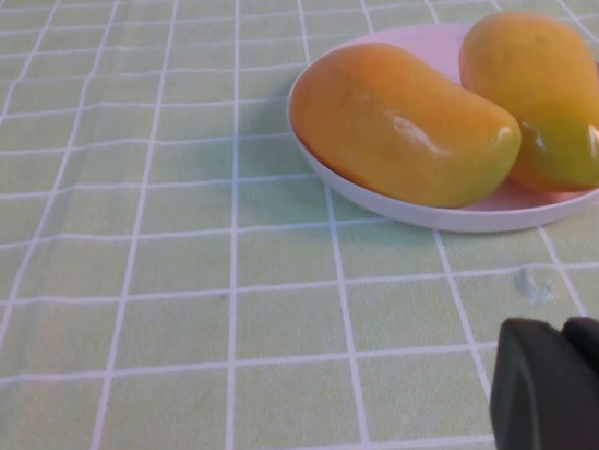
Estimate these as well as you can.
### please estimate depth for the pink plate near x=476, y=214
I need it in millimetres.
It's roughly 289 millimetres from the lens.

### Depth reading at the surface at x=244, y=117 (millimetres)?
The camera is 400 millimetres from the surface at x=244, y=117.

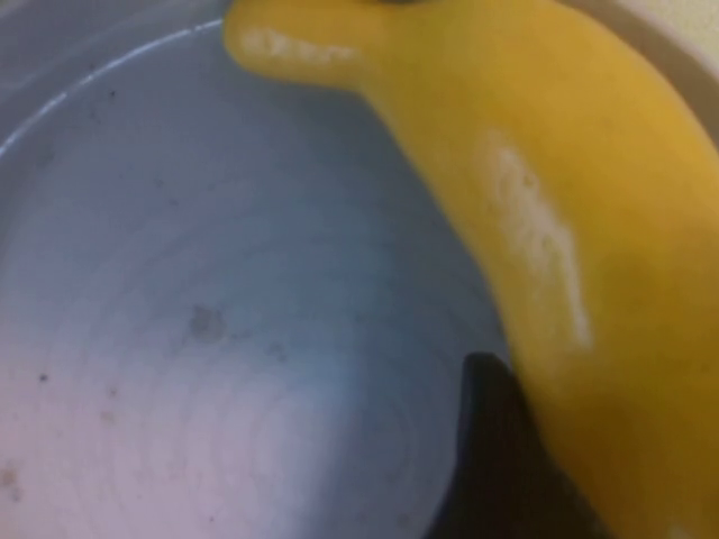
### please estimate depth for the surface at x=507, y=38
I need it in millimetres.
It's roughly 99 millimetres from the lens.

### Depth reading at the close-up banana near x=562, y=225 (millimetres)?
The camera is 96 millimetres from the close-up banana near x=562, y=225.

